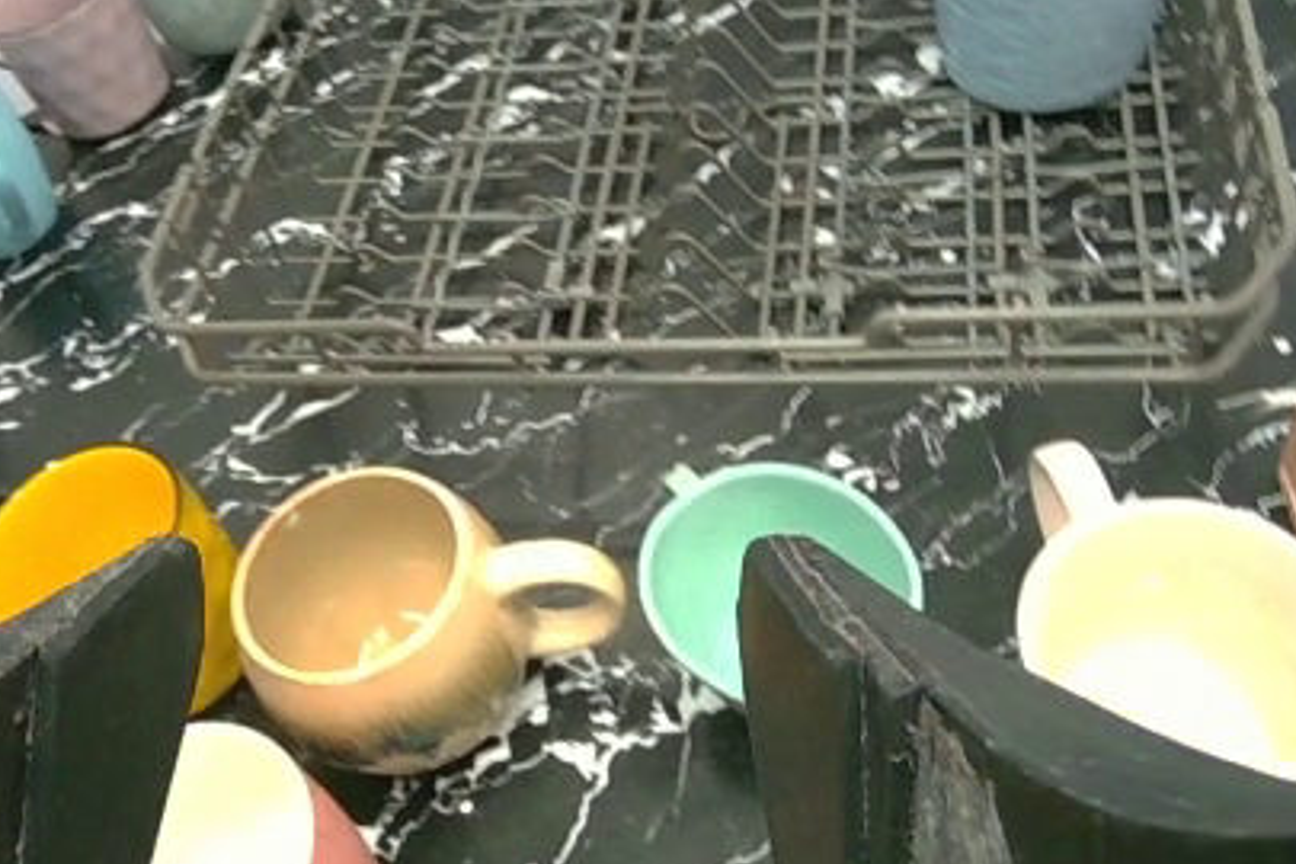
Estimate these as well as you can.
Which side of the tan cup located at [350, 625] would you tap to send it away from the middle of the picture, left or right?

right

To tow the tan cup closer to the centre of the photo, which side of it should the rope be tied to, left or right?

right

